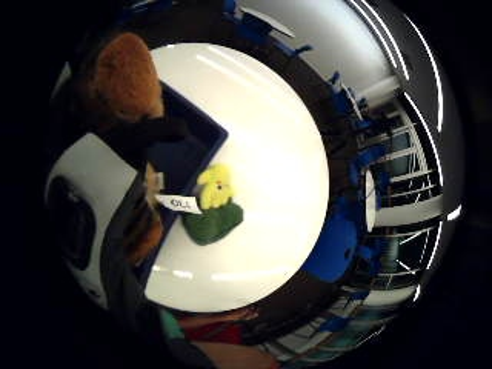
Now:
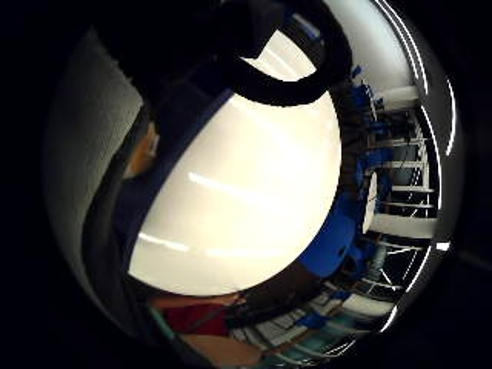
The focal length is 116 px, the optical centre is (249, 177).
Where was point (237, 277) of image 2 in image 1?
[245, 291]
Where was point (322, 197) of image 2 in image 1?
[314, 208]
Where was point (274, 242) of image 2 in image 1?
[274, 255]
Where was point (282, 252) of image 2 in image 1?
[284, 264]
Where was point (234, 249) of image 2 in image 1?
[238, 266]
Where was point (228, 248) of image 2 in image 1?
[232, 265]
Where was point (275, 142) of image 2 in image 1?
[261, 169]
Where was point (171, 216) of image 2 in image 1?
[181, 242]
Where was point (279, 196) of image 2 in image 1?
[271, 214]
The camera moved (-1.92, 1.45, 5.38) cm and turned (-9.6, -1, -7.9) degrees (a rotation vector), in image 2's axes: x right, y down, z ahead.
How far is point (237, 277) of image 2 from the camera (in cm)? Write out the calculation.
Match in image 1: (245, 291)
Lens distortion: too large to triangulate
Depth ≈ 27.5 cm
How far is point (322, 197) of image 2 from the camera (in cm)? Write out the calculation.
Match in image 1: (314, 208)
Lens distortion: too large to triangulate
Depth ≈ 43.1 cm
